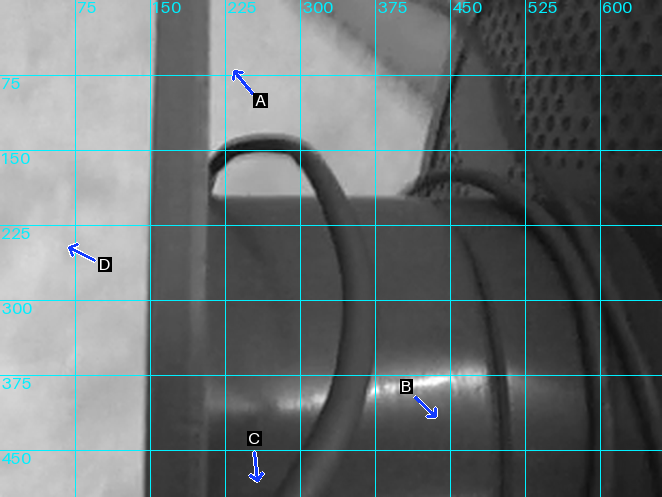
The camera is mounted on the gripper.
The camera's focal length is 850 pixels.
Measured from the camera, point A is 730 mm away.
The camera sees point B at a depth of 113 mm.
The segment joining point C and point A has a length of 657 mm.
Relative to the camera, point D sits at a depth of 547 mm.
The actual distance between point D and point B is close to 473 mm.
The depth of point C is 102 mm.
